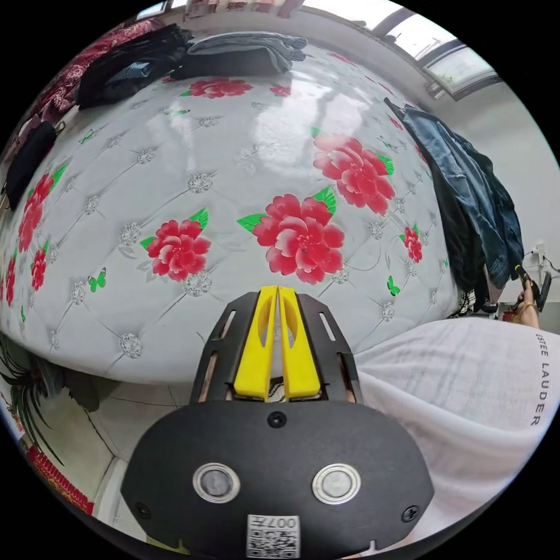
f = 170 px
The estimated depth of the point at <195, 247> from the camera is 171 millimeters.
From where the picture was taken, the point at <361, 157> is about 253 millimeters away.
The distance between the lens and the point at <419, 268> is 266 millimeters.
